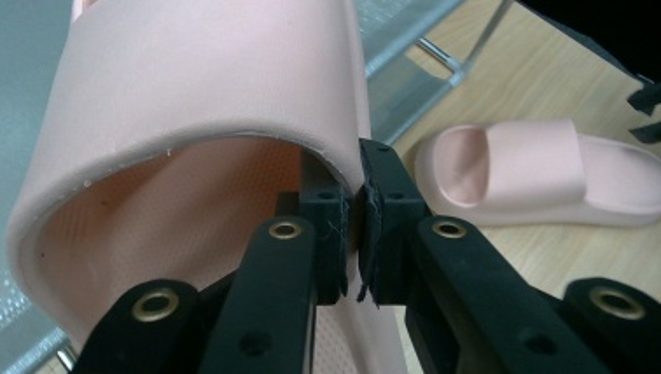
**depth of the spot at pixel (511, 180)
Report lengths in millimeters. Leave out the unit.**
339

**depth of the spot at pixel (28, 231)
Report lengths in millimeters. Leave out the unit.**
86

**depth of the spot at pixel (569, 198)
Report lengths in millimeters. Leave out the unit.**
348

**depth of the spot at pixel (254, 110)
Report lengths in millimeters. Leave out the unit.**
86

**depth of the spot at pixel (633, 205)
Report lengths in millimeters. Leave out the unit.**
373

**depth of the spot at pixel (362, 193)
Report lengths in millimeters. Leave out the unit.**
96

